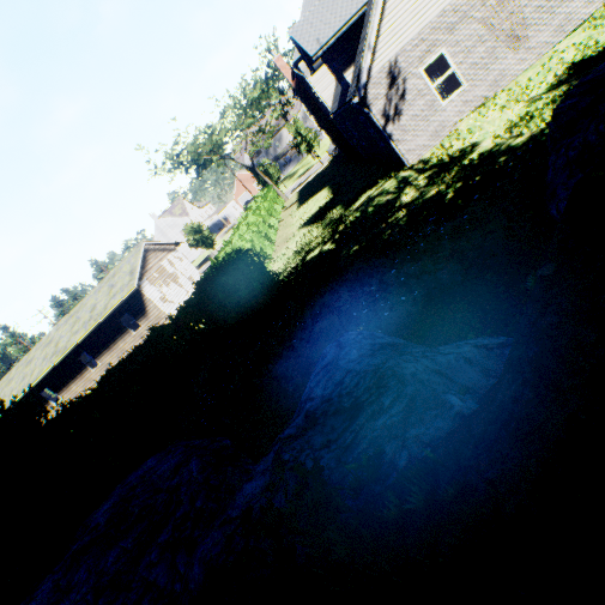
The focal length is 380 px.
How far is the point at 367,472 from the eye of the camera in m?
1.90

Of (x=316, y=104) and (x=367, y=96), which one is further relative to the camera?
(x=316, y=104)

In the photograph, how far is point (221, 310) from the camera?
44.6ft

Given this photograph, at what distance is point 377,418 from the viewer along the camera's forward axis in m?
2.04

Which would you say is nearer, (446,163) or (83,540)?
(83,540)

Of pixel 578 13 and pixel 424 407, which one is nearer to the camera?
pixel 424 407

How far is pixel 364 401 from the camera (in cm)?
223

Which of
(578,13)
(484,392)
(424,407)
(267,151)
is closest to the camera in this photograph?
(424,407)

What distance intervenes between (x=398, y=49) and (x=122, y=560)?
1604 centimetres

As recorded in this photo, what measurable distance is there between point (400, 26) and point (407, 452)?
15784 millimetres

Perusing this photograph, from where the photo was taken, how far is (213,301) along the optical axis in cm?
1351

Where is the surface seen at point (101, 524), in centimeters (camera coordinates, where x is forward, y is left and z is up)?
(424, 225, -247)

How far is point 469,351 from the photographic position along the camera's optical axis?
2494 mm

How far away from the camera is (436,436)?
176 centimetres

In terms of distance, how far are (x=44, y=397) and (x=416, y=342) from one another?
33.9m

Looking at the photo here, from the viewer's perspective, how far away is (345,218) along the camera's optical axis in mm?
15076

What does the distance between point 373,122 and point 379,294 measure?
9800 mm

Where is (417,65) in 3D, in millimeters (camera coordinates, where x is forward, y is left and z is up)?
(13834, -4128, 8555)

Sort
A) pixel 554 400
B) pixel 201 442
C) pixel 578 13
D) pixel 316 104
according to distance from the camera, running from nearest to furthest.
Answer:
pixel 554 400 → pixel 201 442 → pixel 578 13 → pixel 316 104

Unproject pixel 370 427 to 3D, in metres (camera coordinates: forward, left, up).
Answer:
(2.05, -0.36, -0.66)

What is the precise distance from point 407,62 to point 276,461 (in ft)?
50.7

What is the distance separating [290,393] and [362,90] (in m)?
11.3

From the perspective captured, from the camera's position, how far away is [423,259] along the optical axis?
28.8 ft
